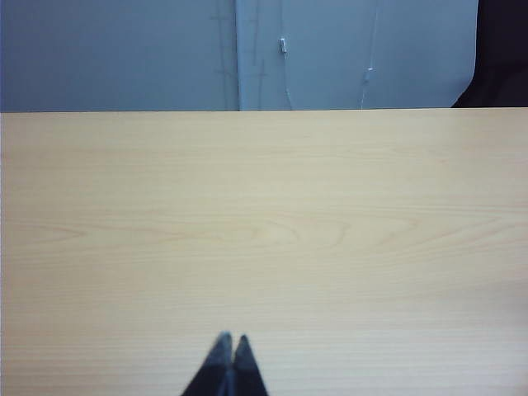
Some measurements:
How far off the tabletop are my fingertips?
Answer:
around 0.155 meters
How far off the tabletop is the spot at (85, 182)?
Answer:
around 0.000 meters
